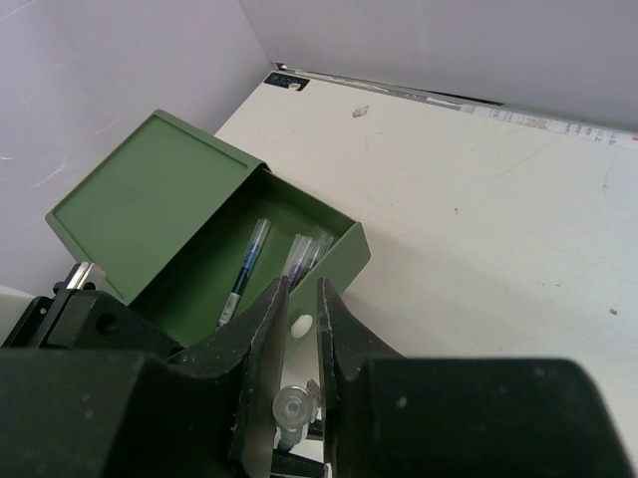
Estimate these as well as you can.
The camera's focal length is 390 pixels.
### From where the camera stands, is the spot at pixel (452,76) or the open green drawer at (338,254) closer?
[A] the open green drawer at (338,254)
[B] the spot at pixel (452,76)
A

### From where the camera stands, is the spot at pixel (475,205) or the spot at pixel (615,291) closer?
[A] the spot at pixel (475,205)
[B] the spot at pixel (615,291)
B

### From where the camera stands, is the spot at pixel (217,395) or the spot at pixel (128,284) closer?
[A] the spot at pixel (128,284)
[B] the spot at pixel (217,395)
B

